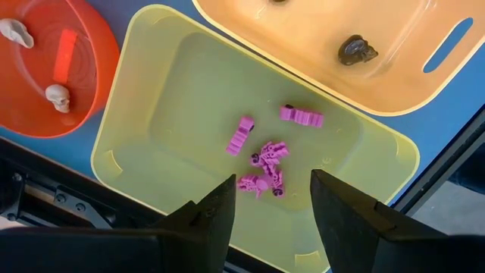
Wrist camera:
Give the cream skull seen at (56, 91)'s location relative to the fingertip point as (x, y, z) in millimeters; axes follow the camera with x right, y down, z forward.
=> (-171, -60, 98)
